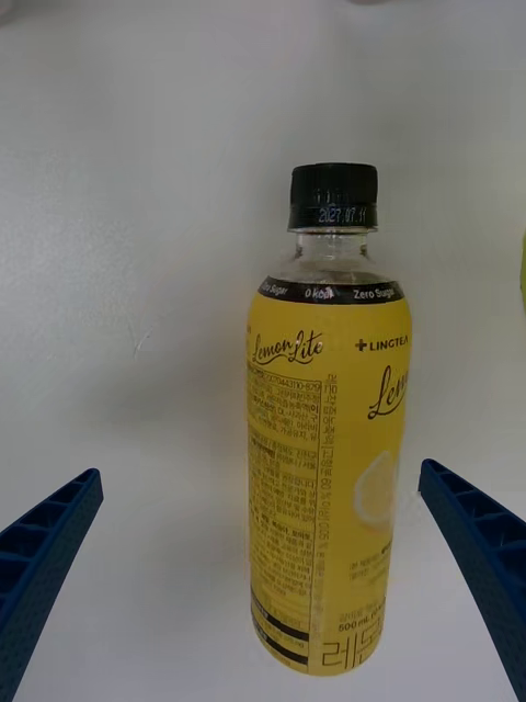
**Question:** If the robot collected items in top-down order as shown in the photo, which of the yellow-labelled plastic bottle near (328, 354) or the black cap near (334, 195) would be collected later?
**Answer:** The yellow-labelled plastic bottle.

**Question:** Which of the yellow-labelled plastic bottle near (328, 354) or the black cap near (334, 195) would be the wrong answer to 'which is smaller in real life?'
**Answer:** The yellow-labelled plastic bottle.

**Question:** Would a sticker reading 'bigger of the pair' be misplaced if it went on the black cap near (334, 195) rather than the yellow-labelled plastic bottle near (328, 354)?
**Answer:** Yes.

